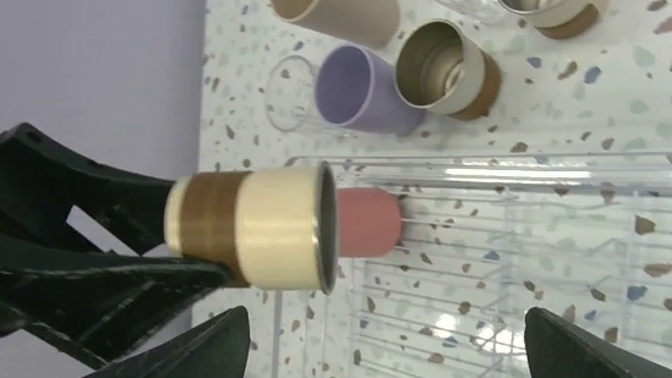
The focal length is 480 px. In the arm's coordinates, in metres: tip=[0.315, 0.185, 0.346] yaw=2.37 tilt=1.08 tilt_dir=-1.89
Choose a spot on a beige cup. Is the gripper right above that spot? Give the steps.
Beige cup: pixel (334, 3)
Spot straight below the gripper: (633, 295)
Error right in the picture ~ -0.229 m
Error up in the picture ~ 0.280 m
Picture right, in the arm's axes = (cos(yaw), sin(yaw)) = (cos(2.37), sin(2.37)) = (-0.717, 0.697)
Picture up, in the arm's axes = (-sin(yaw), cos(yaw)) = (-0.697, -0.717)
Move = error right * picture right + error up * picture up = -0.229 * (-0.717, 0.697) + 0.280 * (-0.697, -0.717) = (-0.031, -0.360) m
Target = tip + move = (0.315, 0.185) + (-0.031, -0.360) = (0.284, -0.175) m
Distance to move = sqrt((-0.031)**2 + (-0.360)**2) = 0.361 m
Lined up (within 0.02 m)? 0.361 >= 0.02, so no
